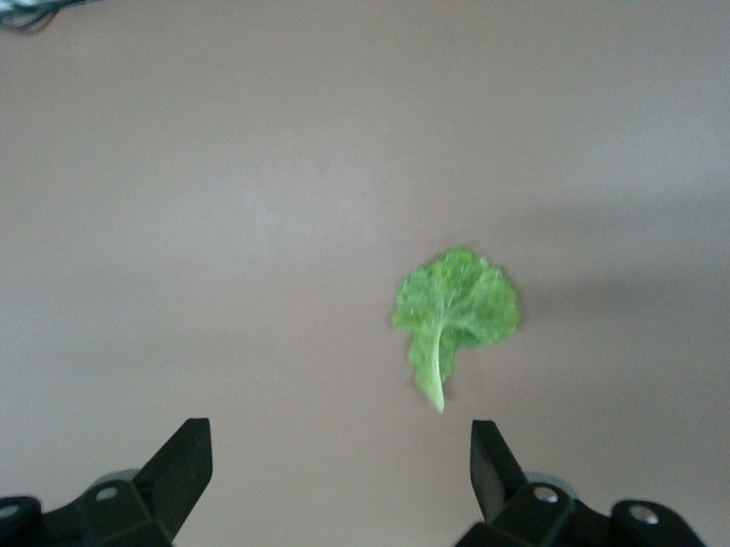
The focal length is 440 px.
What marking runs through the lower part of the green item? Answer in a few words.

A pale central rib

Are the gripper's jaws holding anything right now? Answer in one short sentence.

No, the jaws are open and empty.

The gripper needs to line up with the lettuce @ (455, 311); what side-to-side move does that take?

10.2 cm right.

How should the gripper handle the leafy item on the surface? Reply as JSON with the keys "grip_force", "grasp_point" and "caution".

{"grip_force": "light", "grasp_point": "the thick pale rib near the stem end", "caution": "avoid crushing or tearing the thin leaf"}

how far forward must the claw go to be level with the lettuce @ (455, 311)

30.8 cm.

